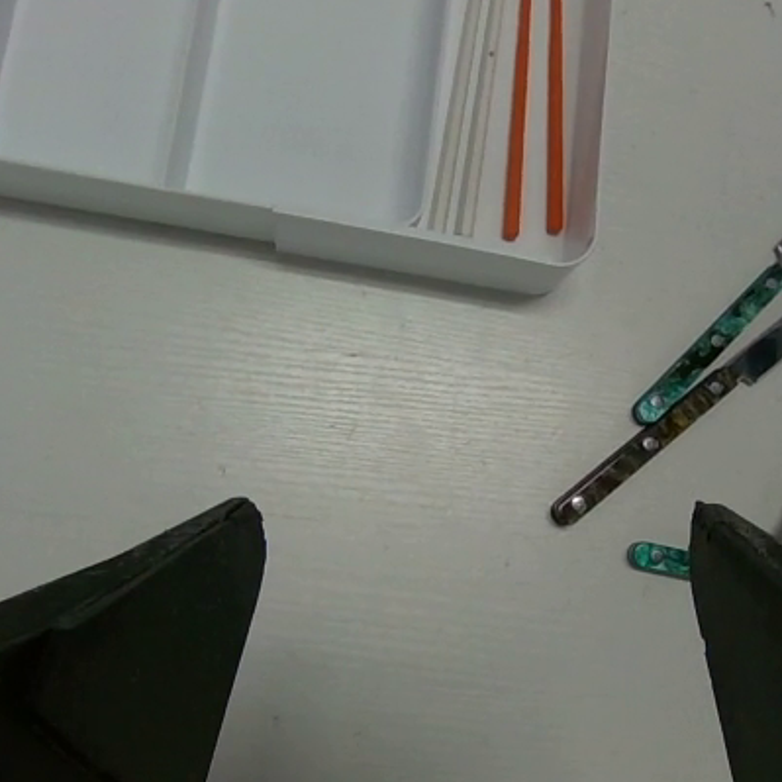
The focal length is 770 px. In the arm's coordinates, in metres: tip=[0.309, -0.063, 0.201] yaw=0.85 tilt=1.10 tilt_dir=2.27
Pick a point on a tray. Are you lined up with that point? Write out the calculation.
Tray: at (251, 97)
Where the gripper would land if it went straight down: (369, 553)
Gap right in the picture ≈ -0.061 m
Gap up in the picture ≈ 0.202 m
Picture right, in the arm's axes = (cos(yaw), sin(yaw)) = (cos(0.85), sin(0.85)) = (0.660, 0.751)
Picture up, in the arm's axes = (-sin(yaw), cos(yaw)) = (-0.751, 0.660)
Move = gap right · picture right + gap up · picture up = -0.061 · (0.660, 0.751) + 0.202 · (-0.751, 0.660) = (-0.192, 0.088) m
New position = tip + move = (0.309, -0.063) + (-0.192, 0.088) = (0.117, 0.025) m
Distance to move = √((-0.192)² + 0.088²) = 0.211 m
Lined up (within 0.02 m)? 0.211 ≥ 0.02, so no
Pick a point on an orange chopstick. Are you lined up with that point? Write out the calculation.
Orange chopstick: at (518, 126)
Where the gripper would land if it went straight down: (369, 553)
Gap right in the picture ≈ 0.064 m
Gap up in the picture ≈ 0.206 m
Picture right, in the arm's axes = (cos(yaw), sin(yaw)) = (cos(0.85), sin(0.85)) = (0.660, 0.751)
Picture up, in the arm's axes = (-sin(yaw), cos(yaw)) = (-0.751, 0.660)
Move = gap right · picture right + gap up · picture up = 0.064 · (0.660, 0.751) + 0.206 · (-0.751, 0.660) = (-0.112, 0.184) m
New position = tip + move = (0.309, -0.063) + (-0.112, 0.184) = (0.197, 0.121) m
Distance to move = √((-0.112)² + 0.184²) = 0.215 m
Lined up (within 0.02 m)? 0.215 ≥ 0.02, so no
